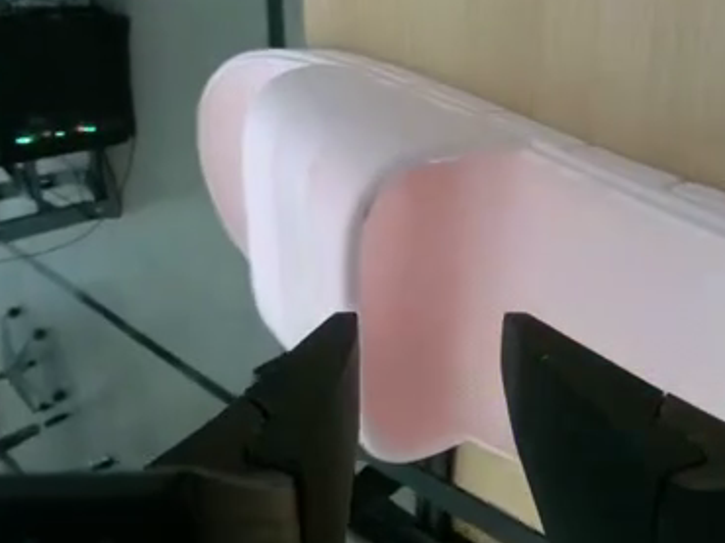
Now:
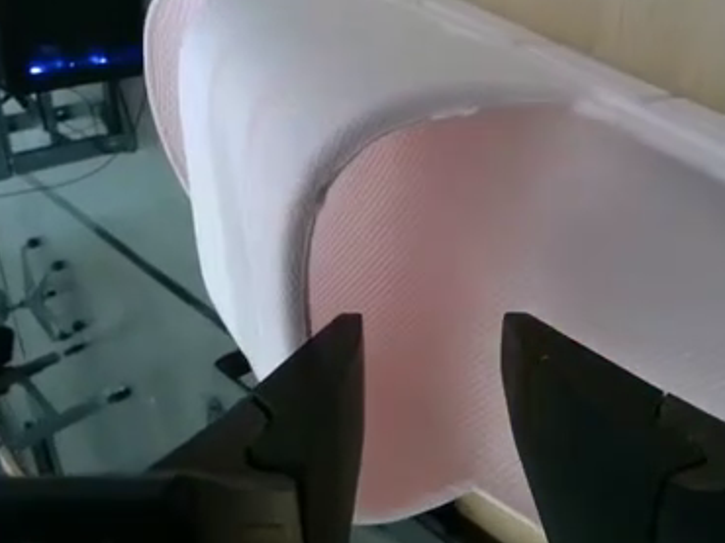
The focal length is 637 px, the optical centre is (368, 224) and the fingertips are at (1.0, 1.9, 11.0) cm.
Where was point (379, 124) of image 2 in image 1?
[397, 168]
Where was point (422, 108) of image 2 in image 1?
[423, 156]
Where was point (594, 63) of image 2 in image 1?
[535, 123]
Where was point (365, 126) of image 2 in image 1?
[386, 172]
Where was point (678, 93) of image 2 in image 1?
[594, 143]
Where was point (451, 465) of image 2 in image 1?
[449, 422]
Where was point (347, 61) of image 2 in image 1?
[369, 129]
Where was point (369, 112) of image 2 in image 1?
[388, 163]
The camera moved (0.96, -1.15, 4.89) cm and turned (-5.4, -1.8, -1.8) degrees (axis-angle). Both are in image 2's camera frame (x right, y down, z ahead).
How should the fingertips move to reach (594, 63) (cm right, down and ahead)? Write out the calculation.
Same point in image 1: (535, 123)
Lens distortion: small
Without the rotation = (535, 123) rotated by (5.4, 1.8, 1.8) degrees = (564, 65)
Shift in x = 564 - 594 = -30 px
Pixels from centre = 564 - 368 = 196 px
Depth = (focal length × move right - pixels from centre × move ahead) / shift = (637 × 0.96 - 196 × 4.89) / (-30) = (611.52 - 958.44) / (-30) = -346.92 / (-30) = 11.6 cm
Right of the camera = (x - centre x) × depth / focal length = (594 - 368) × 11.6 / 637 = 4.1 cm
Down from the camera = (y - centre y) × depth / focal length = (63 - 224) × 11.6 / 637 = -2.9 cm
From the fingertips = (right, down, depth) - fingertips = (4.1, -2.9, 11.6) - (1.0, 1.9, 11.0) = (3.1, -4.8, 0.6) cm
Would closing now pinch that exact spot? no
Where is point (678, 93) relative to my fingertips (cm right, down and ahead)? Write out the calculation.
Same point in image 1: (594, 143)
Lens distortion: small
Without the rotation = (594, 143) rotated by (5.4, 1.8, 1.8) degrees = (624, 87)
Shift in x = 624 - 678 = -54 px
Pixels from centre = 624 - 368 = 256 px
Depth = (focal length × move right - pixels from centre × move ahead) / shift = (637 × 0.96 - 256 × 4.89) / (-54) = (611.52 - 1251.84) / (-54) = -640.32 / (-54) = 11.9 cm
Right of the camera = (x - centre x) × depth / focal length = (678 - 368) × 11.9 / 637 = 5.8 cm
Down from the camera = (y - centre y) × depth / focal length = (93 - 224) × 11.9 / 637 = -2.4 cm
From the fingertips = (right, down, depth) - fingertips = (5.8, -2.4, 11.9) - (1.0, 1.9, 11.0) = (4.8, -4.3, 0.9) cm
Would closing now pinch that exact spot? no
